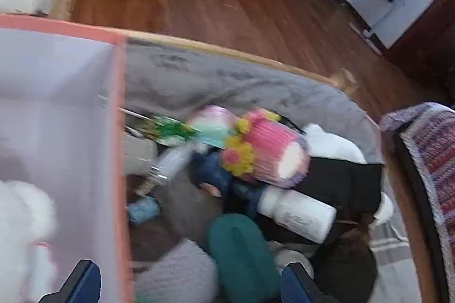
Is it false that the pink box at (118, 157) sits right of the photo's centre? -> yes
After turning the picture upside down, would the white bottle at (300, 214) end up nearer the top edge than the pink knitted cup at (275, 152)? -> yes
